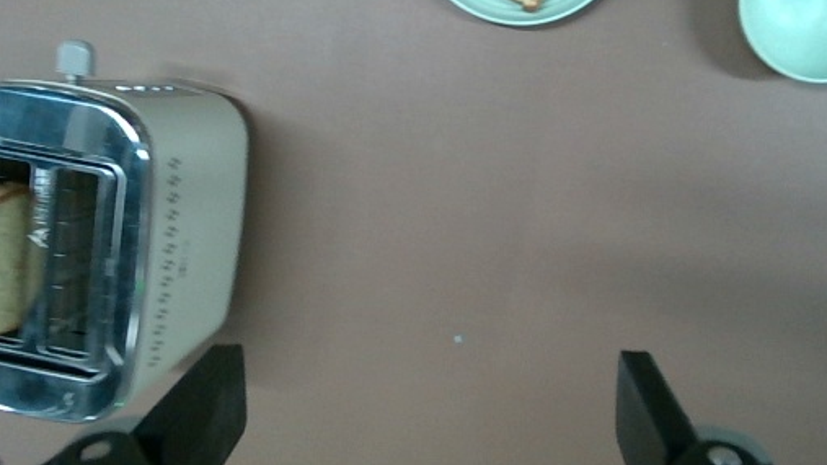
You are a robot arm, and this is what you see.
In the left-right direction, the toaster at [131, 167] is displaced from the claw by 9.0 inches left.
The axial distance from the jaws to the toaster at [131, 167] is 11.0 inches.
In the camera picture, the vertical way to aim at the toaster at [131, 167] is up.
